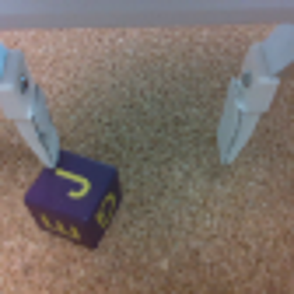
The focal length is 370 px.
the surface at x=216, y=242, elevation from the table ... 0 mm.
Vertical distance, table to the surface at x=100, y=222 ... 17 mm.
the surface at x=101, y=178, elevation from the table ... 35 mm.
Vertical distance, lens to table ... 192 mm.
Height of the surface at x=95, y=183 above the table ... 35 mm.
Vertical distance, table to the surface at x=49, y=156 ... 42 mm.
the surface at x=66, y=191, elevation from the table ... 35 mm.
